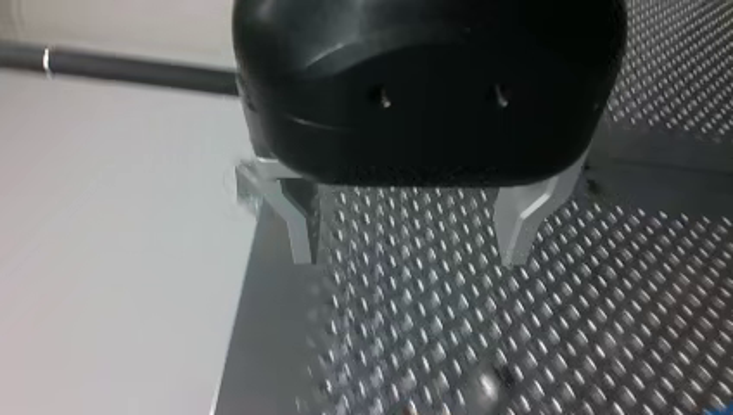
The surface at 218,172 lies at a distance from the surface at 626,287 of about 0.343 meters.
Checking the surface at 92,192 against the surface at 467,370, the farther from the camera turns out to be the surface at 92,192.
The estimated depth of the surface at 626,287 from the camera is 0.398 meters.
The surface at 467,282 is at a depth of 0.383 meters.
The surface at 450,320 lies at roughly 0.359 meters from the camera.
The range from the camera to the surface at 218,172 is 0.456 meters.
